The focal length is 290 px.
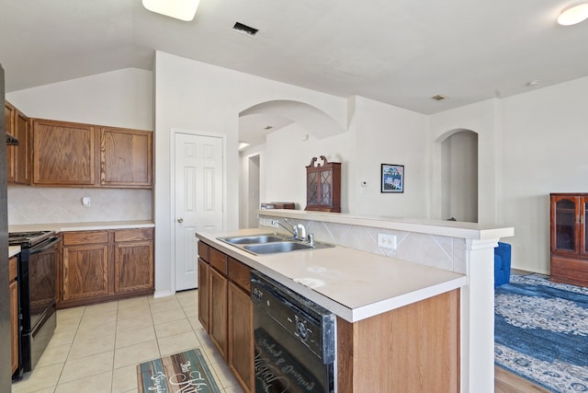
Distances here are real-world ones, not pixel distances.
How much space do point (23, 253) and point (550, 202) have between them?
601 cm

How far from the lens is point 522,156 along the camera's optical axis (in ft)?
15.7

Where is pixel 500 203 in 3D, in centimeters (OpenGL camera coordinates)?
(363, -13, -505)

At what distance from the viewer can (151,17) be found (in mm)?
2826

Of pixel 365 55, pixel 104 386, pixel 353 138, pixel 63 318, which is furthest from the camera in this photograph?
pixel 353 138

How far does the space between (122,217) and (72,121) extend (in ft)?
4.41

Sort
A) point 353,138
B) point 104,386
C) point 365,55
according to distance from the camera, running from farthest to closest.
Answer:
point 353,138 > point 365,55 > point 104,386

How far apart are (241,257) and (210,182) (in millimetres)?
2416

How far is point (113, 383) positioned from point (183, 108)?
9.70ft

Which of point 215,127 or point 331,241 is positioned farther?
point 215,127

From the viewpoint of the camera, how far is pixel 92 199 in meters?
3.75

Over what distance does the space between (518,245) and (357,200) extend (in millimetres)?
2822

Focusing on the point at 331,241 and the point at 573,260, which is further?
the point at 573,260

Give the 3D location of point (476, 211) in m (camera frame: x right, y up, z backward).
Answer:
(3.94, -0.32, -6.20)

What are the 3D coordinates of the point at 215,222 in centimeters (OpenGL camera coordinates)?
(-106, -35, -388)

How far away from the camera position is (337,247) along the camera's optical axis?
1.91 meters

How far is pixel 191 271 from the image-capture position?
3.71 meters

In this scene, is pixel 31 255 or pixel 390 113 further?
pixel 390 113

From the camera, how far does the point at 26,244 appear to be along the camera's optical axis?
1.93 m

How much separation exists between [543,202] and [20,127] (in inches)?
277

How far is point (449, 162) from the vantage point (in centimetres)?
644

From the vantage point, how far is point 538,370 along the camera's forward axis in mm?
2004

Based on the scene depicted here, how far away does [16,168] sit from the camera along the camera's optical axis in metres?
2.91
